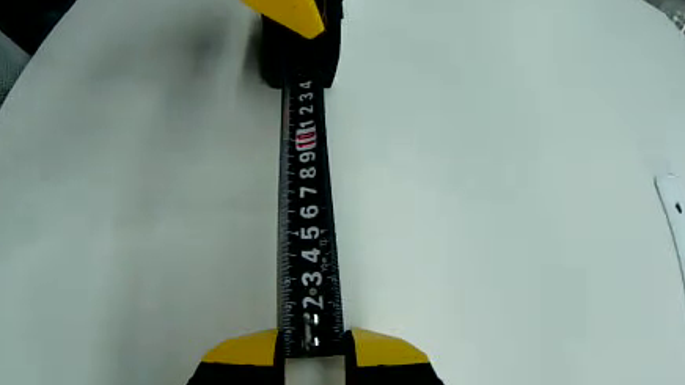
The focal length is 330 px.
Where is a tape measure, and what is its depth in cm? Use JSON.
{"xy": [311, 327], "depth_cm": 11.1}
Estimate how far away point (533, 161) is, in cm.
17.0
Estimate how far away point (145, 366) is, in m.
0.12
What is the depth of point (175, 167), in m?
0.17
